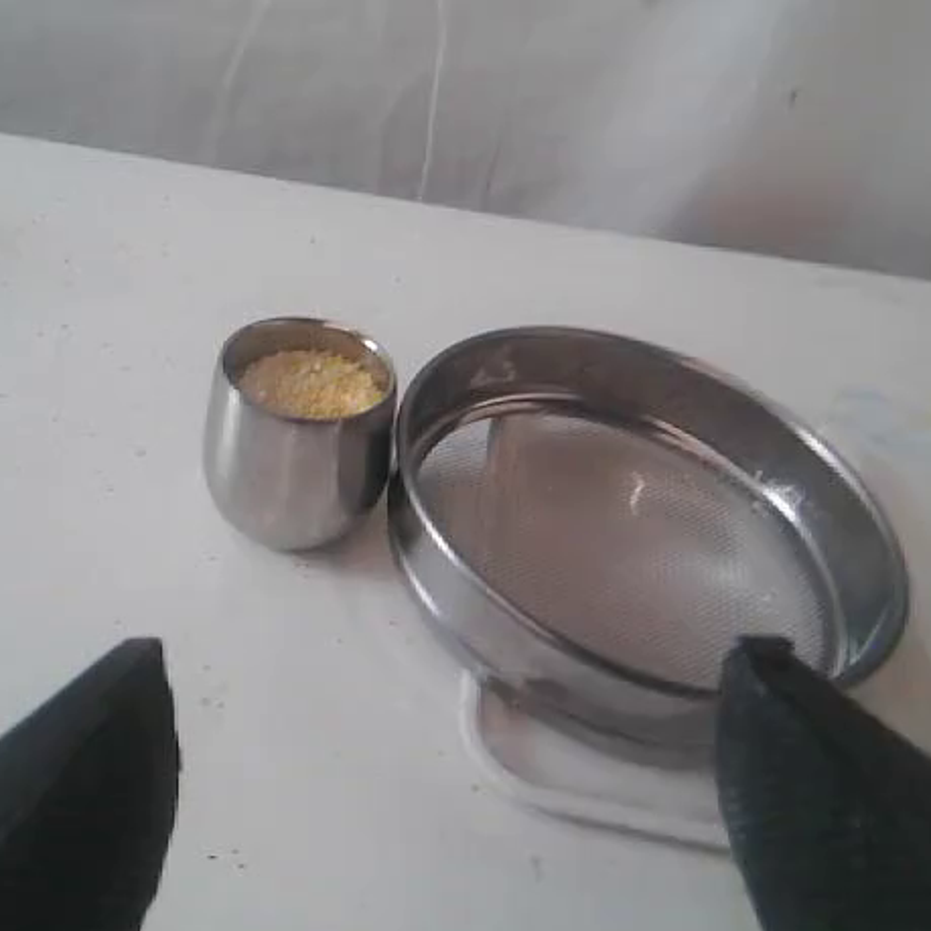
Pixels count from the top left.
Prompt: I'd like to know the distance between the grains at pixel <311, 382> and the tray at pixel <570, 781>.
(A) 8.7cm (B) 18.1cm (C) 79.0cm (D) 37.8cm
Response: B

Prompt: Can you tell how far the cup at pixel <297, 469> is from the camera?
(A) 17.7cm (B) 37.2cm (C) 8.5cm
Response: B

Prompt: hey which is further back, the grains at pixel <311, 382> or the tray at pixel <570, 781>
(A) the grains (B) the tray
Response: A

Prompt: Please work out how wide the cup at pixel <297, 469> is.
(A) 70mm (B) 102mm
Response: A

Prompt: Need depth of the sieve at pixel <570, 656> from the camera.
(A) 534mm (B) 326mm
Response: B

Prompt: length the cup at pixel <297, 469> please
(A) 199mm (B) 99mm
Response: B

